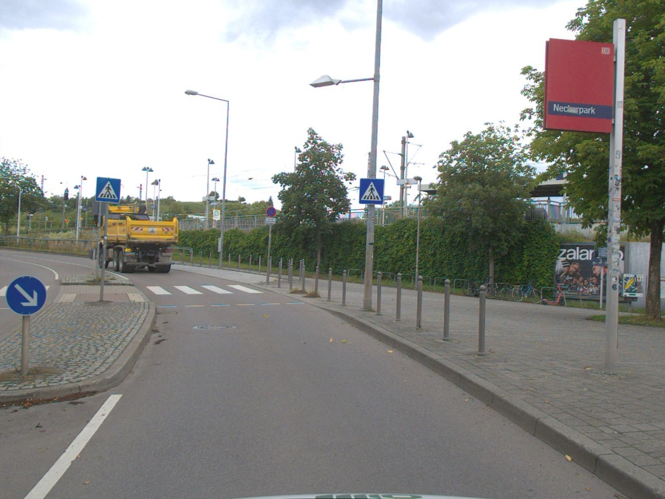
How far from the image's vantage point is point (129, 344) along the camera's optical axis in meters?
9.61

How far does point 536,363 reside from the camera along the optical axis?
27.6 ft

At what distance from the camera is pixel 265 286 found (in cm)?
2543

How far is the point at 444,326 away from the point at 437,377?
14.8ft

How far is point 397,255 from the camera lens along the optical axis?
4262 centimetres

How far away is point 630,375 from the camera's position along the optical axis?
7.61 m

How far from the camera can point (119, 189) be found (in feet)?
56.3

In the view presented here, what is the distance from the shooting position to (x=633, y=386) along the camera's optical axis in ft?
22.9

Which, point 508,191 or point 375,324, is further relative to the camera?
point 508,191

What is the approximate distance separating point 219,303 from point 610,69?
41.9ft

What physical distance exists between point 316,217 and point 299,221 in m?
1.55

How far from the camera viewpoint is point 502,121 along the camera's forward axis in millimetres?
37991

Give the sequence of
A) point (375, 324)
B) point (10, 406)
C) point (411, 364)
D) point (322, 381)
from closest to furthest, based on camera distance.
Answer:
point (10, 406) → point (322, 381) → point (411, 364) → point (375, 324)

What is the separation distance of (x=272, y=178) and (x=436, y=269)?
478 inches

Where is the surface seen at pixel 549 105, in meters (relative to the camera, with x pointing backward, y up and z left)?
(-7.79, 1.59, -2.53)

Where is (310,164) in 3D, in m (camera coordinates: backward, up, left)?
(-43.71, 5.27, 1.42)

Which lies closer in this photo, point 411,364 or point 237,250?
point 411,364

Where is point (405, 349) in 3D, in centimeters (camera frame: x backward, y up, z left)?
(-1023, -145, -112)

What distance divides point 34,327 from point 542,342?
28.9ft

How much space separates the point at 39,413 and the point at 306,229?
37.8 metres

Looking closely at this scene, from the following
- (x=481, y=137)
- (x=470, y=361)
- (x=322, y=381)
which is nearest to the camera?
(x=322, y=381)

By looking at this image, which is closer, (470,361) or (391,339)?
(470,361)

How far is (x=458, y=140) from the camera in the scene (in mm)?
38641
